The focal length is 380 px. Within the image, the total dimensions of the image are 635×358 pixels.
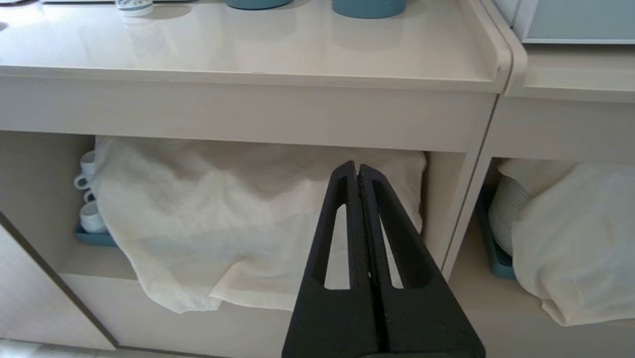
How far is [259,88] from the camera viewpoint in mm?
461

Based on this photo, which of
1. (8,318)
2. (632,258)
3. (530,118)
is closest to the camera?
(530,118)

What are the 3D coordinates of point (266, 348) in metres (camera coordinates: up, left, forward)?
(-0.438, 0.131, 0.959)

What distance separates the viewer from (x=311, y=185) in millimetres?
714

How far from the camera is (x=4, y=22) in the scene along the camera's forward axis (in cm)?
60.8

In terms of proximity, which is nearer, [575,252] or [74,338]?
[575,252]

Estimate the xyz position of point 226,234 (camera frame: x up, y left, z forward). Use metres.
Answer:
(-0.115, 0.191, 0.790)

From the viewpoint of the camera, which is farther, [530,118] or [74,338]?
[74,338]

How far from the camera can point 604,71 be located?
42.6 centimetres

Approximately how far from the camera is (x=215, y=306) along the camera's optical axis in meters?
0.800

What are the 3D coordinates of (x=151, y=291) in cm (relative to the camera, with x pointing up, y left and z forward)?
(-24.0, 35.6, 80.3)

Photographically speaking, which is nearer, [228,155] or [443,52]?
[443,52]

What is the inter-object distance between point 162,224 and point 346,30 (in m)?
0.548

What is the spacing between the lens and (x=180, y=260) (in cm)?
82.4

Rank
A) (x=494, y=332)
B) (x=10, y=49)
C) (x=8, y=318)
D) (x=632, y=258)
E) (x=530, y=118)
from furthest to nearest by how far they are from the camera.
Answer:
(x=8, y=318)
(x=494, y=332)
(x=632, y=258)
(x=10, y=49)
(x=530, y=118)

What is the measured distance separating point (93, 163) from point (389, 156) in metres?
0.666

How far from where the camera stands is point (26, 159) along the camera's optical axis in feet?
2.488

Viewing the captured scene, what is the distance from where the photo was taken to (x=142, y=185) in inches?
31.45

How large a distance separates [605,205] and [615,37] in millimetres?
315

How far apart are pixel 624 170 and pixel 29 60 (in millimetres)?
883

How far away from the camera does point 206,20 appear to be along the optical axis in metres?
0.591

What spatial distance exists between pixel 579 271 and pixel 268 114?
661mm

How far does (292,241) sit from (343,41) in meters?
0.401
